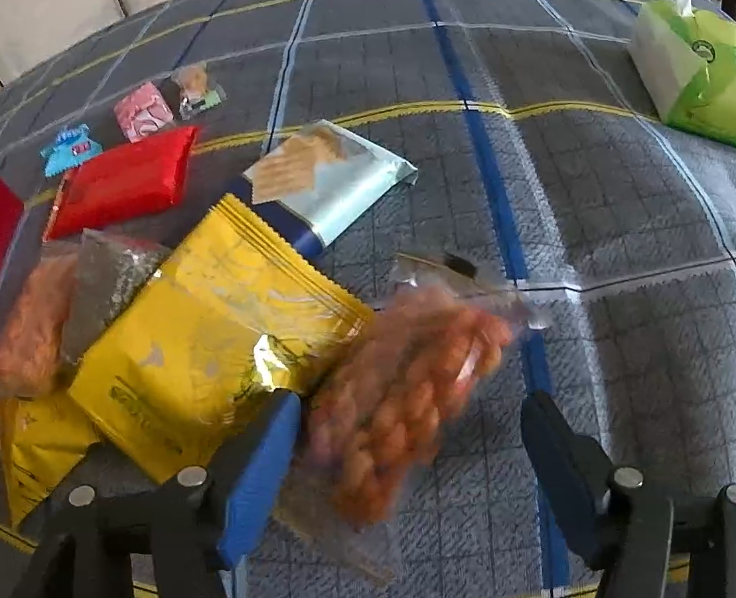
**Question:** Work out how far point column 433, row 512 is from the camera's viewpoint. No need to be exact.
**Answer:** Roughly 115 mm.

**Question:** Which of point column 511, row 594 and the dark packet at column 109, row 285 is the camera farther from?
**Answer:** The dark packet at column 109, row 285 is farther.

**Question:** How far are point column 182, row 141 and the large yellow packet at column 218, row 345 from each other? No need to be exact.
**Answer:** That's roughly 138 mm.

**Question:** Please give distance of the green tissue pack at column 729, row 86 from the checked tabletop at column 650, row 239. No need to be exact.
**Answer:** Best guess: 125 mm.

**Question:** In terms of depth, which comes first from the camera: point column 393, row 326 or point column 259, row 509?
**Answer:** Point column 259, row 509 is in front.

